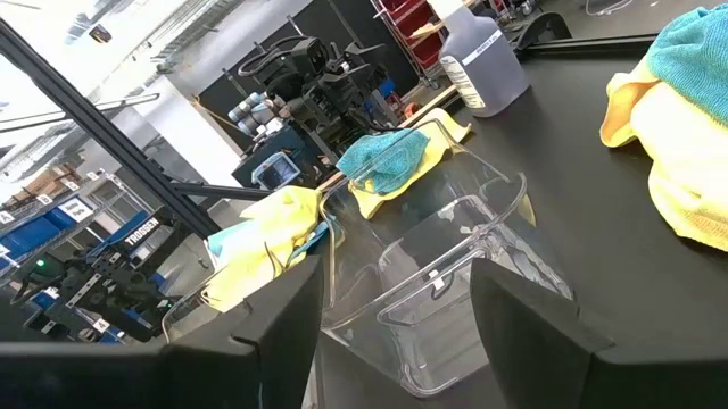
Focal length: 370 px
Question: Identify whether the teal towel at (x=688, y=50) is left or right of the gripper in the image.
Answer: Right.

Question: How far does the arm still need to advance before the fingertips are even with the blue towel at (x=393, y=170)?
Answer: About 28.0 cm.

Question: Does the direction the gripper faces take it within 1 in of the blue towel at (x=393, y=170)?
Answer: No.

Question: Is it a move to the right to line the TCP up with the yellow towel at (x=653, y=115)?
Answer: Yes.

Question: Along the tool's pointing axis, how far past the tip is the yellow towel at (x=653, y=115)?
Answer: About 21.1 cm.

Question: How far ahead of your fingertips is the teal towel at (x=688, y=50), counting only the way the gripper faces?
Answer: About 22.3 cm.

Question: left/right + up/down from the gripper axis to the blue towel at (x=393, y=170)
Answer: Right by 1.9 cm, down by 4.4 cm.

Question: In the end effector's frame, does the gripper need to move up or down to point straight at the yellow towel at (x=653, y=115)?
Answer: Up.

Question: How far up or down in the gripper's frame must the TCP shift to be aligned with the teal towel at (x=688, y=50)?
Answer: Up by 7.1 cm.

